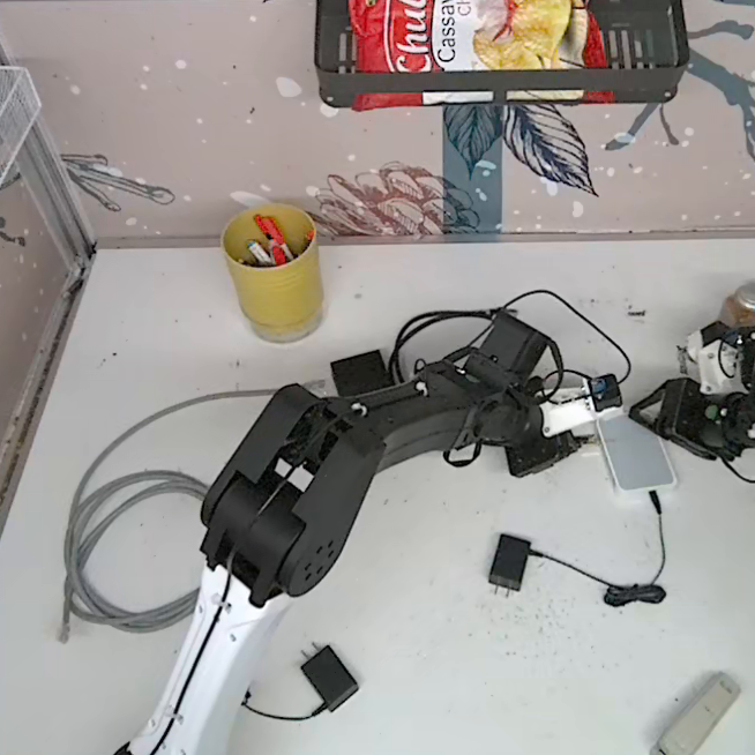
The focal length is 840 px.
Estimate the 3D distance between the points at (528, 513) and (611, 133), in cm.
53.4
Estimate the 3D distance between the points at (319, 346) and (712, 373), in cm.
49.8
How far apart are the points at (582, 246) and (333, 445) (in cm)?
72.1
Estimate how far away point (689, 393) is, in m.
0.908
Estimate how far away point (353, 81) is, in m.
0.931
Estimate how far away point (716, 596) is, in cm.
89.3
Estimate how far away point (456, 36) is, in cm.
89.8
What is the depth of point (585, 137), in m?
1.162
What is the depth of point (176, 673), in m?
0.629
